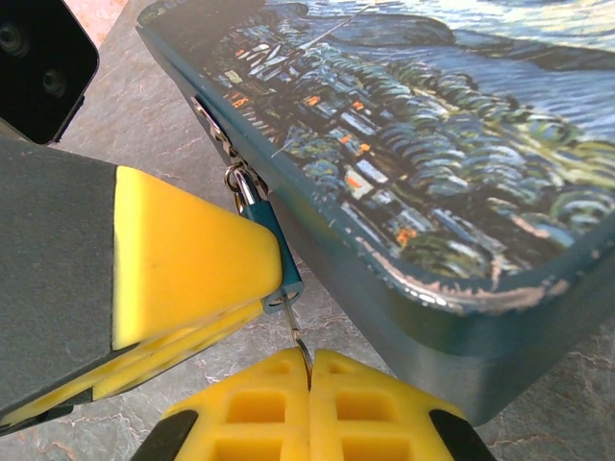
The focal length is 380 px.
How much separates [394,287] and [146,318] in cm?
4.4

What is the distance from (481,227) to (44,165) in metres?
0.08

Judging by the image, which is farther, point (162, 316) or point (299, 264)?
point (299, 264)

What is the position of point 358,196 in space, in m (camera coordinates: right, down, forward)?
(0.009, -0.006, 0.072)

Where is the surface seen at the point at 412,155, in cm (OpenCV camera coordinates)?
(2.0, -1.4, 7.3)

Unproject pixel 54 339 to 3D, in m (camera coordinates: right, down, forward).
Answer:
(-0.044, 0.019, 0.064)

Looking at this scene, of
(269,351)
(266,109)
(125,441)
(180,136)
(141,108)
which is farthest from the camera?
(141,108)

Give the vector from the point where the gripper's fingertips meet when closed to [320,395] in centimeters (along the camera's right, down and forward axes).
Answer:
(0.1, -0.4, -2.4)

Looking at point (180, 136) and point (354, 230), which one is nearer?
point (354, 230)

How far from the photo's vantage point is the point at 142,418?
8.44 inches

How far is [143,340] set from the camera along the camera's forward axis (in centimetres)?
6.7

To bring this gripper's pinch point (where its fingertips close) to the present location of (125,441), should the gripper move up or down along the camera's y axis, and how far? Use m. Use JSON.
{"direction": "down", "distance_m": 0.088}

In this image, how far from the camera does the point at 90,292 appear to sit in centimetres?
6.7

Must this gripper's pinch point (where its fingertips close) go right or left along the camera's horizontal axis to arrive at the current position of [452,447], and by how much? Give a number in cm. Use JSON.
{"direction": "right", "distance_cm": 2.1}

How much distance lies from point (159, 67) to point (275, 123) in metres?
0.38

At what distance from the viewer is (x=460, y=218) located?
0.203 ft

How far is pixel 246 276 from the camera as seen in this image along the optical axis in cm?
8.3

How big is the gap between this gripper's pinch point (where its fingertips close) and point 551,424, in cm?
8.4

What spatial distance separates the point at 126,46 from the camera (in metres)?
0.50

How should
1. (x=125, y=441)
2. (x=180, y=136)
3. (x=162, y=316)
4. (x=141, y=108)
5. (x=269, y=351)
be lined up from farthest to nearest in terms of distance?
(x=141, y=108) > (x=180, y=136) > (x=125, y=441) > (x=269, y=351) > (x=162, y=316)

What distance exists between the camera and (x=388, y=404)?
0.07 metres

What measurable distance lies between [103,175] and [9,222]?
18 mm

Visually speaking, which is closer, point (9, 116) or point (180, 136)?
point (9, 116)

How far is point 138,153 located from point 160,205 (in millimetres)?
314

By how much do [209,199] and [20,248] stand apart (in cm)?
19.8

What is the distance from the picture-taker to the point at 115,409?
230mm

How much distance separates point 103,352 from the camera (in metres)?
0.06
